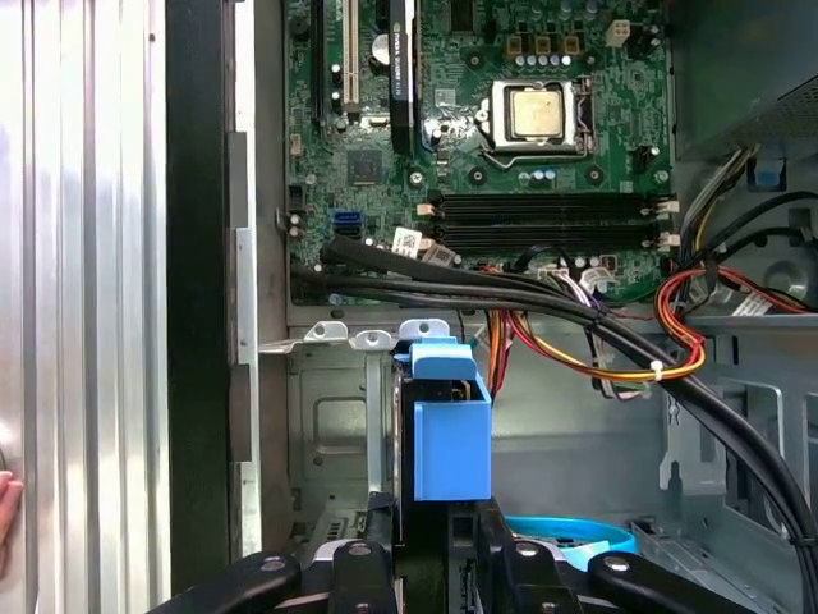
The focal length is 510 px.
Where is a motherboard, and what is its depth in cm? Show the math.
Pixel: (469, 133)
Edges: (288, 149), (670, 149)
Size in the image = 670 - 288 = 382 px
True size ≈ 24.3 cm
Distance = focal length · true size / size in the image = 510 · 24.3 / 382 = 32.4 cm
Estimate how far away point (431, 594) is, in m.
0.135
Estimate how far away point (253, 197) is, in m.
0.167
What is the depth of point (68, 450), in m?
0.326
